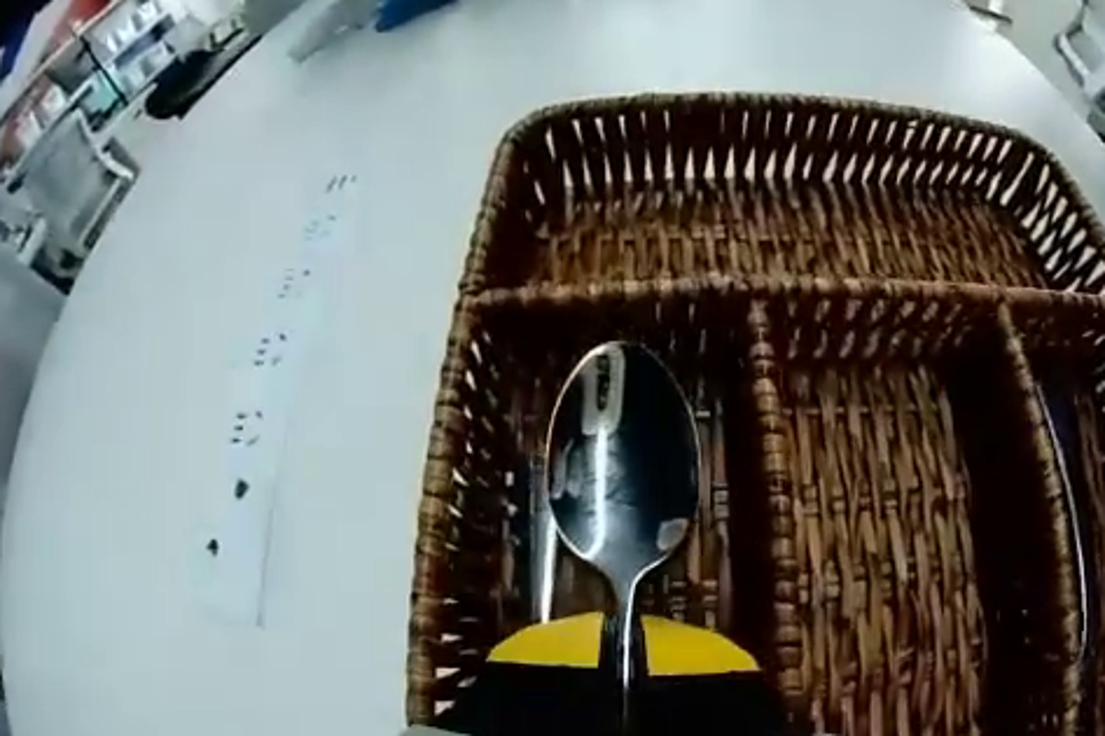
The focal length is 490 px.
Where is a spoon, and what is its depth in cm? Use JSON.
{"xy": [622, 442], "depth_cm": 11.4}
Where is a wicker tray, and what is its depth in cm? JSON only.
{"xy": [865, 286], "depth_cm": 12.4}
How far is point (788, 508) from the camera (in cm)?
10.8
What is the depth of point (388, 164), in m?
0.260
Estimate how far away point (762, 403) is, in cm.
11.9
